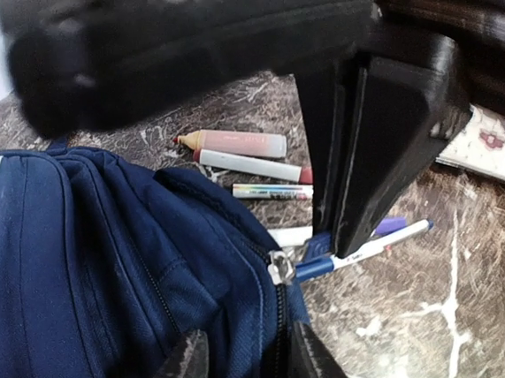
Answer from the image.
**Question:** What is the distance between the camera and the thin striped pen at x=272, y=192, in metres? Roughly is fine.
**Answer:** 0.24

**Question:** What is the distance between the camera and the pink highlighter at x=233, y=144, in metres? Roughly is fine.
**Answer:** 0.27

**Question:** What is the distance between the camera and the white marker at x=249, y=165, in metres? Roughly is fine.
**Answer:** 0.26

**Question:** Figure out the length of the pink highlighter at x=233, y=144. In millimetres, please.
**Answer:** 100

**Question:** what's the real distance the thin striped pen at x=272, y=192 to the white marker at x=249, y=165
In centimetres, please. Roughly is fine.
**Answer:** 3

